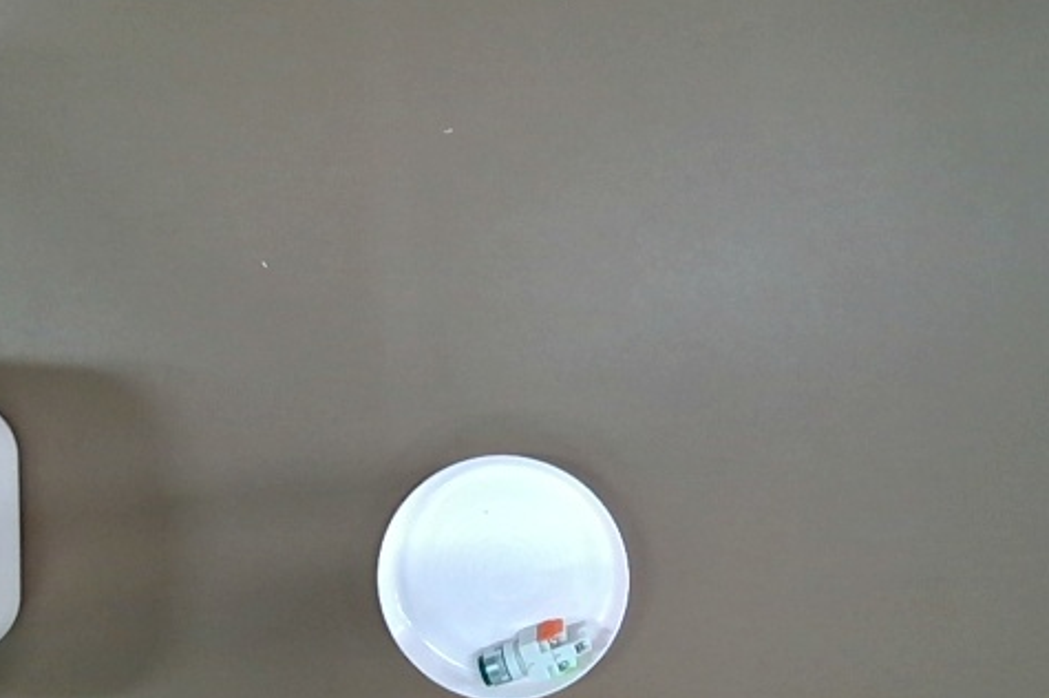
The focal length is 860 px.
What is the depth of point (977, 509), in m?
0.622
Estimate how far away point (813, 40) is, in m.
0.602
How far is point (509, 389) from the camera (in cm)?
63.2
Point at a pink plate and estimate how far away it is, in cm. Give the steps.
Pixel: (480, 542)
Edge pixels: (378, 579), (628, 579)
Span in pixels = 628 − 378 = 250 px
Actual span ≈ 18.3 cm
Depth = focal length × actual span ÷ span in pixels = 860 × 18.3 ÷ 250 = 63.0 cm
